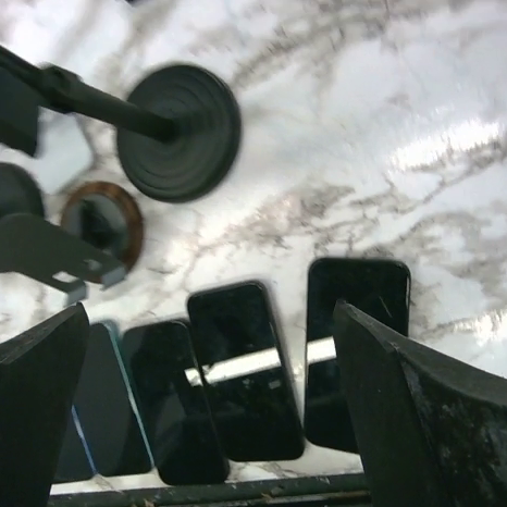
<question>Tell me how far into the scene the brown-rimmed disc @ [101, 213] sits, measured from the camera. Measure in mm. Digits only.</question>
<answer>381</answer>
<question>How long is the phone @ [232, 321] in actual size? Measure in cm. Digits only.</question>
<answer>14.5</answer>
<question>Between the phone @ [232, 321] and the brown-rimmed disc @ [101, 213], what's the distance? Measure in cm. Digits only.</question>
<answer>15.1</answer>
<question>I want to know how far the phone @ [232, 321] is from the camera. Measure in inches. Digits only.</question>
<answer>13.6</answer>
